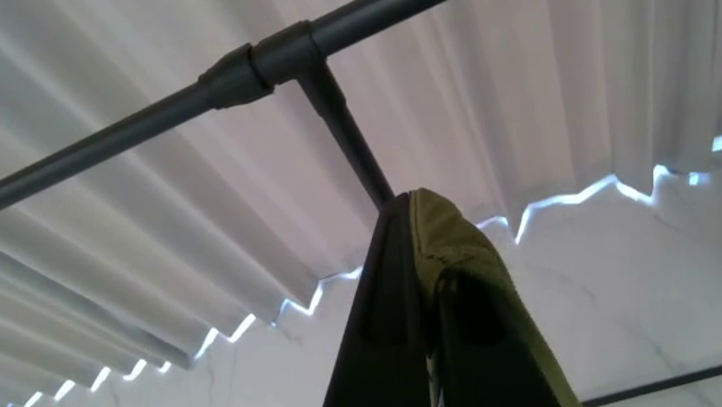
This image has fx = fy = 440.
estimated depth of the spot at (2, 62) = 0.92 meters
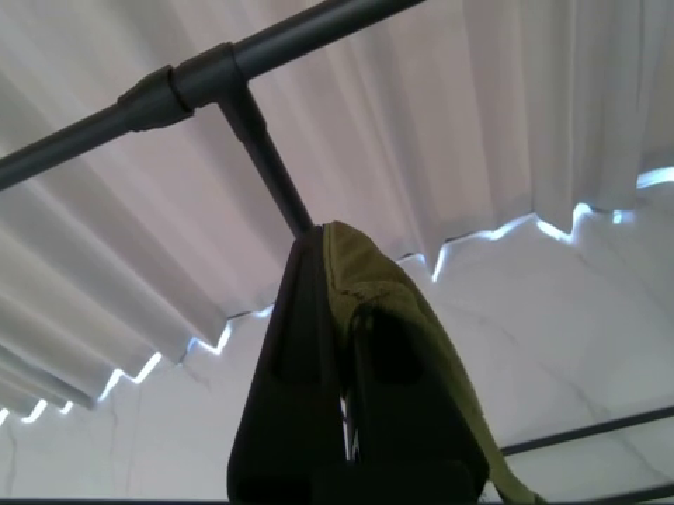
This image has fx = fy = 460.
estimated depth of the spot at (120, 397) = 1.55 meters
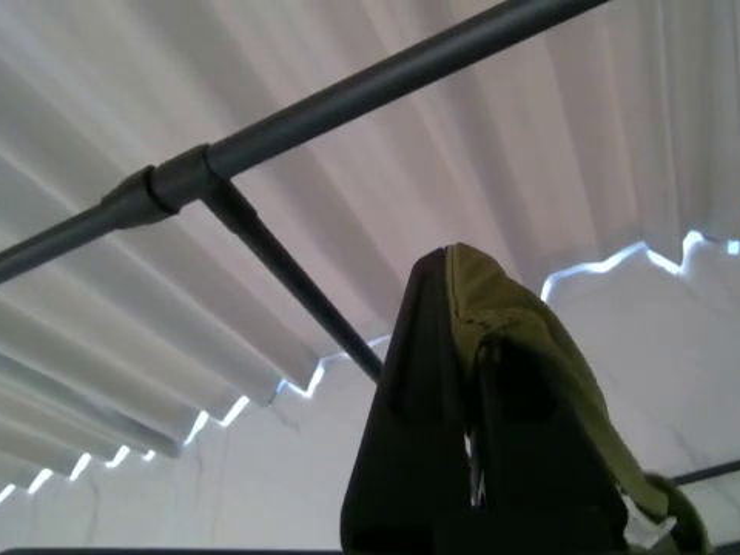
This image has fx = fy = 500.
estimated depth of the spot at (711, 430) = 1.05 meters
